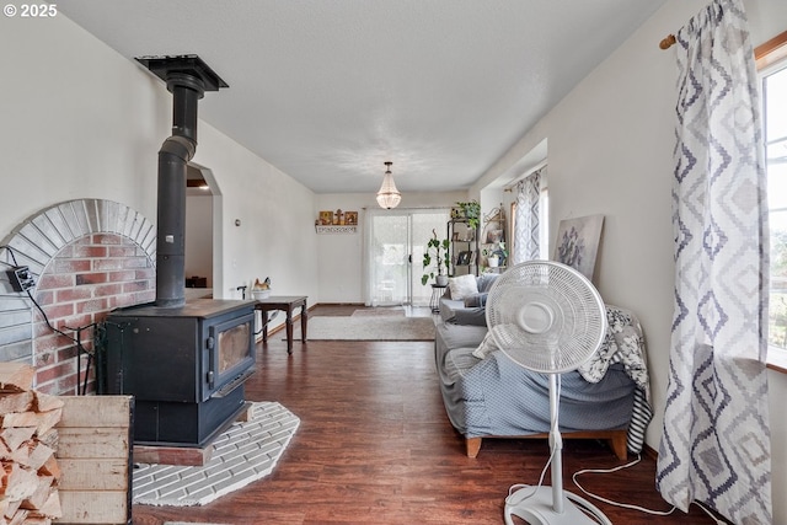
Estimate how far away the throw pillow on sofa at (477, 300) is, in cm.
390.4
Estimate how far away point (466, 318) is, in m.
3.33
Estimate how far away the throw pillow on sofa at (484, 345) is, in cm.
206.8
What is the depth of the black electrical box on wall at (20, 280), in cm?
152.1
